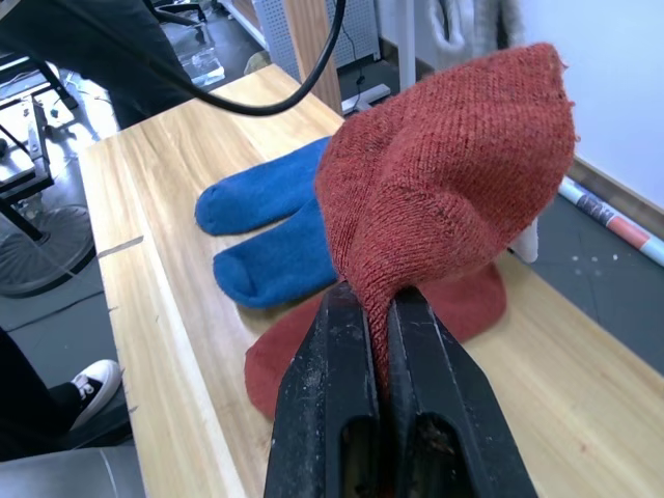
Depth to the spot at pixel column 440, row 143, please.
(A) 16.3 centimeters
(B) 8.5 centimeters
B
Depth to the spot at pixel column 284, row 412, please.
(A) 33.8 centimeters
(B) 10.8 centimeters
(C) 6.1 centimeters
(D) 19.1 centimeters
C
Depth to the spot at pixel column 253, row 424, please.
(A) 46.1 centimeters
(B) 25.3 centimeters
B
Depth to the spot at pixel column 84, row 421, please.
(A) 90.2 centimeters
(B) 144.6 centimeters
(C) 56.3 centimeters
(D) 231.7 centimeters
A
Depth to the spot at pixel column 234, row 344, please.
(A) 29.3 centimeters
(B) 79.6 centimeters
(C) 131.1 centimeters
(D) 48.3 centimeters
A
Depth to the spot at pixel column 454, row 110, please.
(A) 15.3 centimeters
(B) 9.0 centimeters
B
